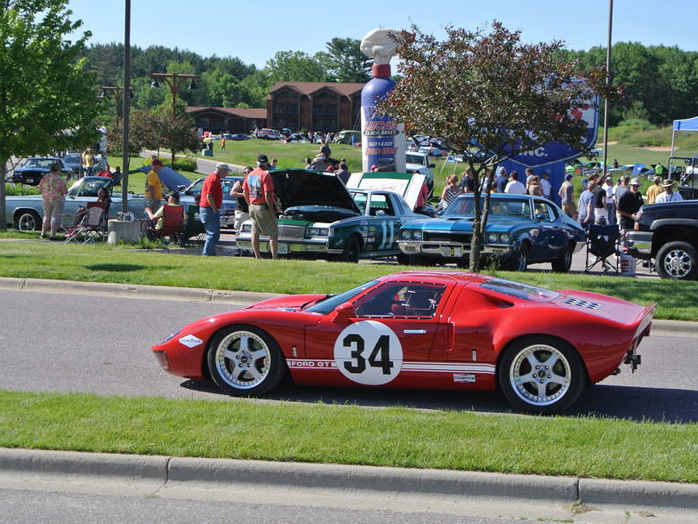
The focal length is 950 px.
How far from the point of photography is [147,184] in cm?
2184

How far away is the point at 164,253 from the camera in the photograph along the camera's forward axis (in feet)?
60.5

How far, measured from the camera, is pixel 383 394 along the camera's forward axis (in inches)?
328

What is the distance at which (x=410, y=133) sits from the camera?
46.3 feet

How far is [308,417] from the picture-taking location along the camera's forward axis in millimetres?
6837

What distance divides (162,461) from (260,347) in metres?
2.26

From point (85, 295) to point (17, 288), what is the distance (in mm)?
1222

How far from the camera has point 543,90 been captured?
13486 mm

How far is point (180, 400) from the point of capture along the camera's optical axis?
24.5 ft

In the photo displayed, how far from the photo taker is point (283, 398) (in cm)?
810

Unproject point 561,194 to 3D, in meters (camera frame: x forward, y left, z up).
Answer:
(23.86, -5.32, 1.69)

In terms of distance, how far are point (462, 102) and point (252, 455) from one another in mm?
8296

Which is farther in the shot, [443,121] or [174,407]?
[443,121]

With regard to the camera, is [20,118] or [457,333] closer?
[457,333]

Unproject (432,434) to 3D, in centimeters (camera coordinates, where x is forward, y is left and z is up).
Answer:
(637, -56, -115)

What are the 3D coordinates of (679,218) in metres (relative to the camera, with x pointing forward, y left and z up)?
(16.10, -5.59, 0.74)

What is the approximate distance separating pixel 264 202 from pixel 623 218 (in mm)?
8726

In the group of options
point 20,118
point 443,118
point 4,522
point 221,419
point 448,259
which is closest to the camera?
point 4,522

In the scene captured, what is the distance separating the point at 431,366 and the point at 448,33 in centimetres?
736

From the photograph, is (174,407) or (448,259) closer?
(174,407)

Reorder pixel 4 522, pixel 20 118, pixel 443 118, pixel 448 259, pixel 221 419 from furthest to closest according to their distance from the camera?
pixel 20 118 > pixel 448 259 > pixel 443 118 > pixel 221 419 > pixel 4 522

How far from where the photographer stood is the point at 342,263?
16344 millimetres

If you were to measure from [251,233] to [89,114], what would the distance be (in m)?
7.49
